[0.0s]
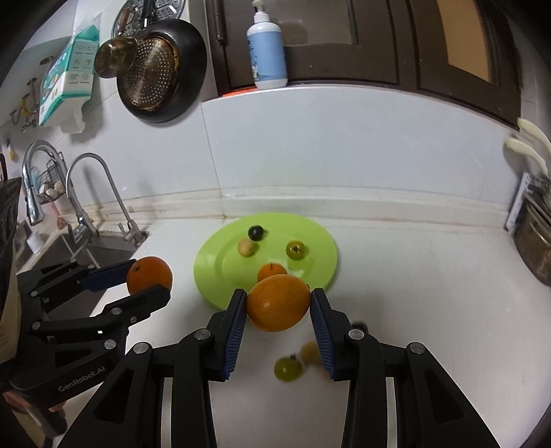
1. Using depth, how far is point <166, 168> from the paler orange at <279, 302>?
0.438 m
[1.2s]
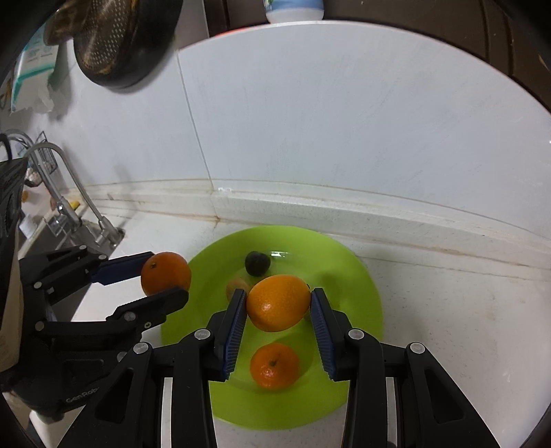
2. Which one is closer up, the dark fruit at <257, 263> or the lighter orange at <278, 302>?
The lighter orange
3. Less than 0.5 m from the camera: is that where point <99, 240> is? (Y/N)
Y
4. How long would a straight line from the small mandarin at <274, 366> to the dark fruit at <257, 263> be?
0.108 m
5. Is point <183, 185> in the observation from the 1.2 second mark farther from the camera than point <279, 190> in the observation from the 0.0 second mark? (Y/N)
N
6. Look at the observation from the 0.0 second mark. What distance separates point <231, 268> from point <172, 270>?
0.117 m
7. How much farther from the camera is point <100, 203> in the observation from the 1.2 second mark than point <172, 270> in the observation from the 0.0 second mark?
0.063 m
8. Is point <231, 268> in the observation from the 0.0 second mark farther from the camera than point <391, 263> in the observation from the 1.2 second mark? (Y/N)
Y
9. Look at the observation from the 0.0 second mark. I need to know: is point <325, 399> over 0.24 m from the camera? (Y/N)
N
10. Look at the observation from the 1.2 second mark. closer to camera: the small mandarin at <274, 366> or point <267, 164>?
The small mandarin at <274, 366>
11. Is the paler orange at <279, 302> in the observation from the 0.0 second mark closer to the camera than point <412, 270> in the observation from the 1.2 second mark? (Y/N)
Y
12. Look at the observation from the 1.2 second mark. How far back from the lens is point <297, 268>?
0.231 m
